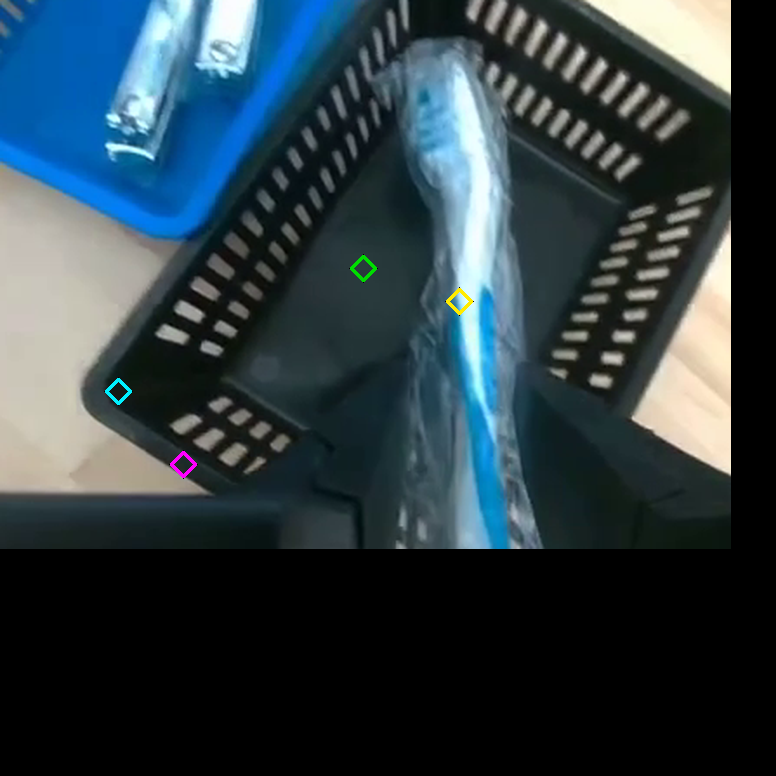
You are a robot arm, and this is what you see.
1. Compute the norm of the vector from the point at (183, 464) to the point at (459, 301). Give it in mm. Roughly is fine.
About 73 mm.
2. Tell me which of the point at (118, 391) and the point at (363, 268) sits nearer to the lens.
The point at (118, 391).
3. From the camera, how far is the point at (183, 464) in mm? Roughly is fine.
About 128 mm.
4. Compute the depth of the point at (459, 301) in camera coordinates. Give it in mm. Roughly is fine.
About 134 mm.
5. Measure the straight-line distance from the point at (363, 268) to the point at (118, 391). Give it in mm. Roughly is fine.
About 84 mm.
